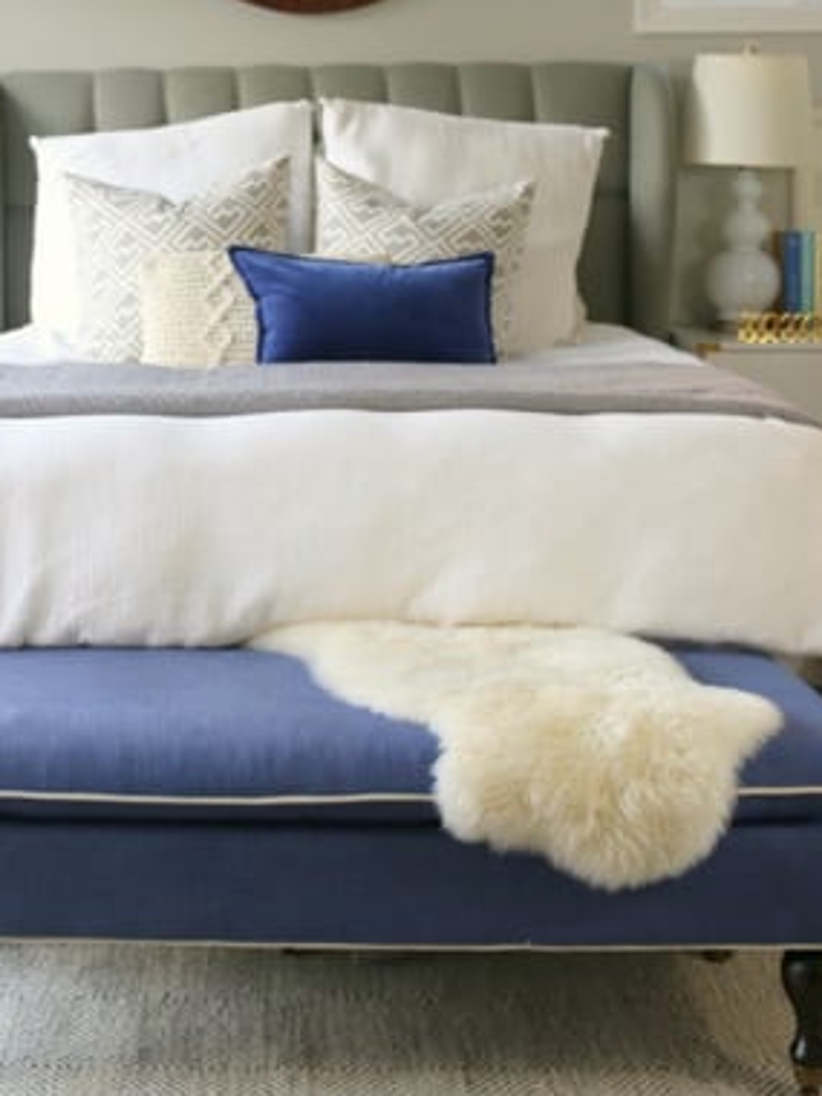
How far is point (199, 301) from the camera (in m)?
3.541
